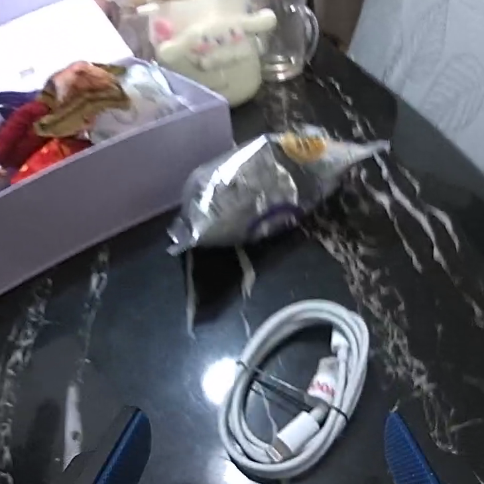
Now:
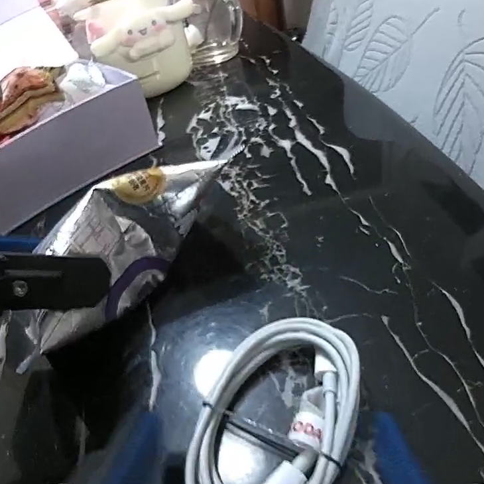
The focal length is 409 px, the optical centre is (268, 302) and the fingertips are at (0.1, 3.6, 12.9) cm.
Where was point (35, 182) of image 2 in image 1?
[103, 205]
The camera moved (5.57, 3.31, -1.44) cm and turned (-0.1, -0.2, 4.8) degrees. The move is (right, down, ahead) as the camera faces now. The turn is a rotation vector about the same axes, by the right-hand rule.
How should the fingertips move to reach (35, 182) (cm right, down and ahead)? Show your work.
Same point in image 1: (103, 205)
Lens distortion: too large to triangulate
Depth ≈ 23.7 cm
Right of the camera ≈ -15.8 cm
Down from the camera ≈ -8.2 cm
From the fingertips = (right, down, depth) − fingertips = (-15.8, -8.2, 23.7) − (0.1, 3.6, 12.9) = (-15.9, -11.8, 10.8) cm
Between the fingers? no
